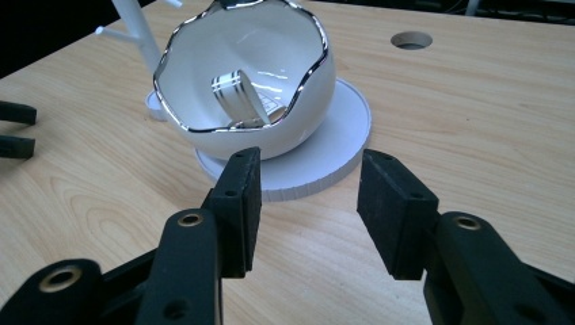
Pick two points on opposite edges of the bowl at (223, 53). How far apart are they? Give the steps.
True span ≈ 13.3 cm
Edges: (153, 79), (335, 79)
Span in the image = 335 - 153 = 182 px
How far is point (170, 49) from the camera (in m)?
0.231
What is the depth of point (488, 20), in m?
0.377
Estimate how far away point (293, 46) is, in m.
0.249
